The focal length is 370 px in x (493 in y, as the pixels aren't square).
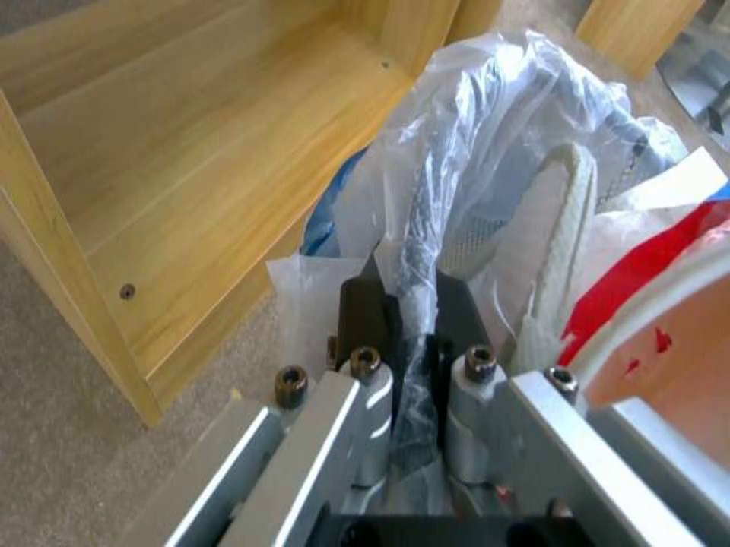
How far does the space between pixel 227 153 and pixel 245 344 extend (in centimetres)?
18.7

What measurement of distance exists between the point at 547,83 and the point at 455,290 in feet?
0.266

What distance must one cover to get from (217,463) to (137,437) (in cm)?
41.5

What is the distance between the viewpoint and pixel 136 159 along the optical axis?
44.0cm

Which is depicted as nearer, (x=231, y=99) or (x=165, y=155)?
(x=165, y=155)

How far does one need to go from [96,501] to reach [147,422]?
7.0 cm

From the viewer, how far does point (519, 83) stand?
0.142 metres

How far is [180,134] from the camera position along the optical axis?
18.57 inches

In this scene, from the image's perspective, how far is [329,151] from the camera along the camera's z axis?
52.9 cm

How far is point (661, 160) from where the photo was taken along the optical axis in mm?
164

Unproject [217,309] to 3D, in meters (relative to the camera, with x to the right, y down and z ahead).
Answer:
(-0.159, 0.027, 0.404)

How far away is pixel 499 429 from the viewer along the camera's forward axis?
0.086m

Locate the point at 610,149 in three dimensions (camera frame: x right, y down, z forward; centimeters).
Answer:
(11.2, -4.3, 16.5)

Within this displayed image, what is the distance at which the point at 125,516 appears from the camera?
371 millimetres

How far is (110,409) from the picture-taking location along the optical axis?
0.409 metres

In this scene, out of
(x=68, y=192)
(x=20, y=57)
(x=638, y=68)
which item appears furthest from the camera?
(x=638, y=68)

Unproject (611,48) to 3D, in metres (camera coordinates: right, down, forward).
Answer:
(0.770, -0.531, 1.130)

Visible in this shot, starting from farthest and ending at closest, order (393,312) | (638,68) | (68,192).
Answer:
1. (638,68)
2. (68,192)
3. (393,312)

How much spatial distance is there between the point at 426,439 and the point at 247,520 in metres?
0.056

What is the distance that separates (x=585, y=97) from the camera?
0.507 ft

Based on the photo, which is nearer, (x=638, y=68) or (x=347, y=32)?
(x=347, y=32)

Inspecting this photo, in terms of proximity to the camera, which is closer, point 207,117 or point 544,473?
point 544,473

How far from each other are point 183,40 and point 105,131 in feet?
0.546
